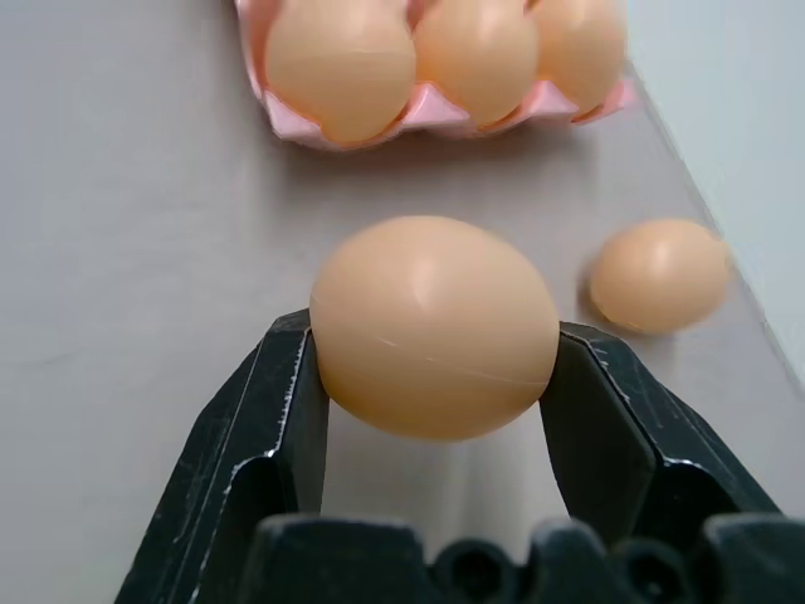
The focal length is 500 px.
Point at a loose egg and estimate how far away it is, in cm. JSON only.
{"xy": [433, 325], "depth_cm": 7.5}
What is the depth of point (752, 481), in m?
0.059
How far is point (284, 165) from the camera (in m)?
0.145
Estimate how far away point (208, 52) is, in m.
0.149
